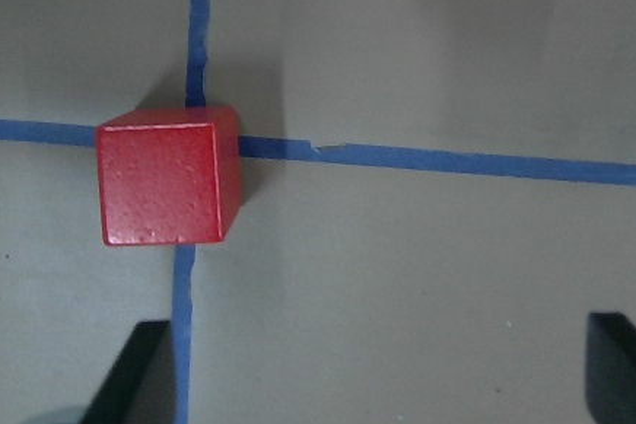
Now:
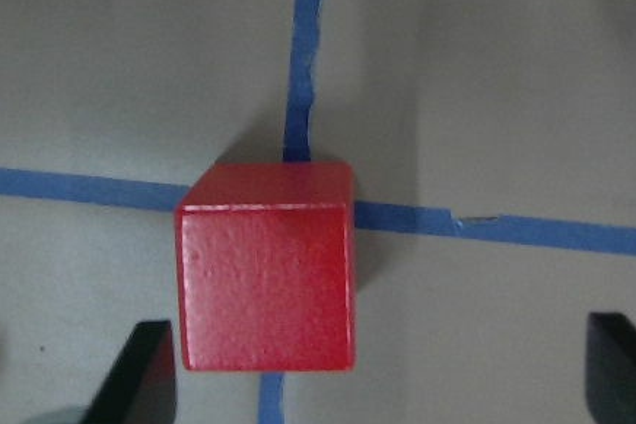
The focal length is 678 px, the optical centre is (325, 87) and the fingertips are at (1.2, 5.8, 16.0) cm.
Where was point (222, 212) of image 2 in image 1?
[129, 130]
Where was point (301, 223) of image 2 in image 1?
[182, 136]
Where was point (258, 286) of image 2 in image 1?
[155, 183]
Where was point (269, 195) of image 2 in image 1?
[163, 120]
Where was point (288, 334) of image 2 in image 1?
[177, 216]
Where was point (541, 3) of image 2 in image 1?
out of view
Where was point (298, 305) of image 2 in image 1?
[183, 194]
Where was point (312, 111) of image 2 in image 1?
[206, 68]
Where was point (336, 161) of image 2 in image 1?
[224, 105]
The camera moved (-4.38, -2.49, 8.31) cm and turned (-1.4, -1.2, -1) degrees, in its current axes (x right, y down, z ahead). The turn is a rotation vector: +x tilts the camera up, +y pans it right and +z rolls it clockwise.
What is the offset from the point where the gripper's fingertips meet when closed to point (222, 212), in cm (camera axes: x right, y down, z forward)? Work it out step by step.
Same point in image 1: (129, 130)
Lens distortion: small
With the camera's turn undone = (129, 130) rotated by (1.4, 1.2, 1) degrees = (144, 110)
Disparity in y = 110 - 212 = -102 px
Pixels from centre = 110 - 87 = 23 px
Depth = (focal length * move down - pixels from centre * move ahead) / disparity = (678 * (-2.49) - 23 * 8.31) / (-102) = (-1688.22 - 191.13) / (-102) = -1879.35 / (-102) = 18.4 cm
Right of the camera = (x - centre x) * depth / focal length = (222 - 325) * 18.4 / 678 = -2.8 cm
Down from the camera = (y - centre y) * depth / focal length = (212 - 87) * 18.4 / 678 = 3.4 cm
From the fingertips = (right, down, depth) - fingertips = (-2.8, 3.4, 18.4) - (1.2, 5.8, 16.0) = (-4.0, -2.4, 2.4) cm
Between the fingers? no
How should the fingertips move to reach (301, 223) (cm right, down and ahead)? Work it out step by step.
Same point in image 1: (182, 136)
Lens distortion: small
With the camera's turn undone = (182, 136) rotated by (1.4, 1.2, 1) degrees = (196, 117)
Disparity in y = 117 - 223 = -106 px
Pixels from centre = 117 - 87 = 30 px
Depth = (focal length * move down - pixels from centre * move ahead) / disparity = (678 * (-2.49) - 30 * 8.31) / (-106) = (-1688.22 - 249.3) / (-106) = -1937.52 / (-106) = 18.3 cm
Right of the camera = (x - centre x) * depth / focal length = (301 - 325) * 18.3 / 678 = -0.6 cm
Down from the camera = (y - centre y) * depth / focal length = (223 - 87) * 18.3 / 678 = 3.7 cm
From the fingertips = (right, down, depth) - fingertips = (-0.6, 3.7, 18.3) - (1.2, 5.8, 16.0) = (-1.8, -2.1, 2.3) cm
Between the fingers? no
